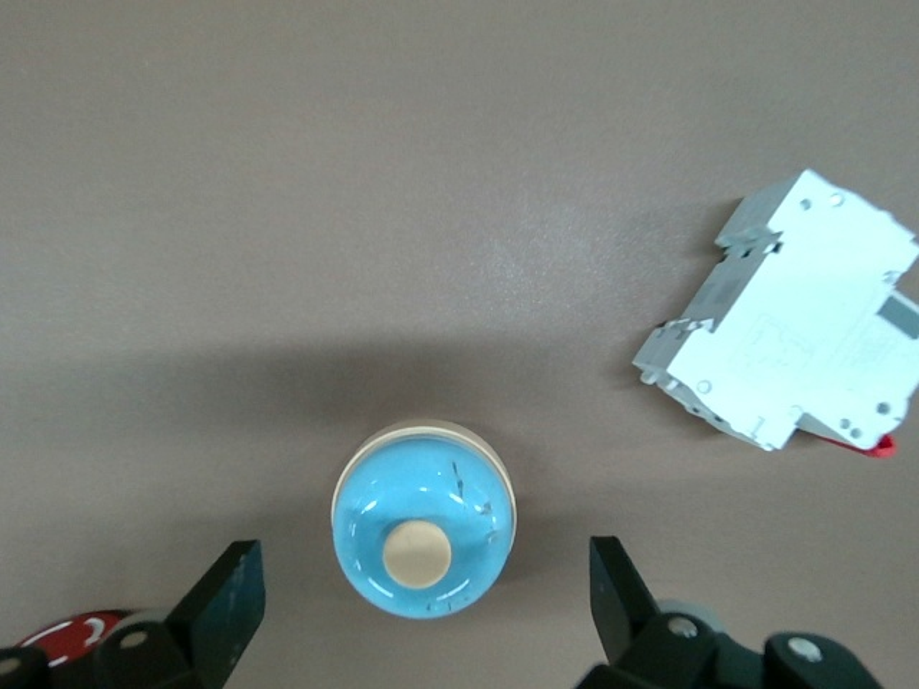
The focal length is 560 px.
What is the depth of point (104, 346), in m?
0.20
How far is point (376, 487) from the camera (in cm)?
16.5
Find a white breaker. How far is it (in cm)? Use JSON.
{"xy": [796, 336], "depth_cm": 16.3}
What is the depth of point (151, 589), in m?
0.20
